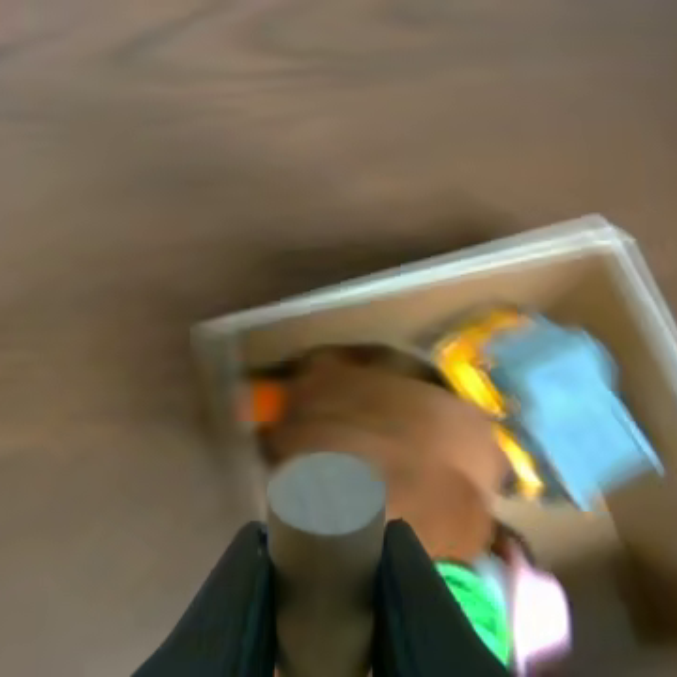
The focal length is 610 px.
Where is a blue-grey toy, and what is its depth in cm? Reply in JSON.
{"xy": [570, 407], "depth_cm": 26.9}
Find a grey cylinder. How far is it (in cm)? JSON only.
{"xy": [324, 512], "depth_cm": 7.6}
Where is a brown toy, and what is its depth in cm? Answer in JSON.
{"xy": [392, 431], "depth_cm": 24.3}
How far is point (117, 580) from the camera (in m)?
0.295
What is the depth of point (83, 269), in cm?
34.7
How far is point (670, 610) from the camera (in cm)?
29.4
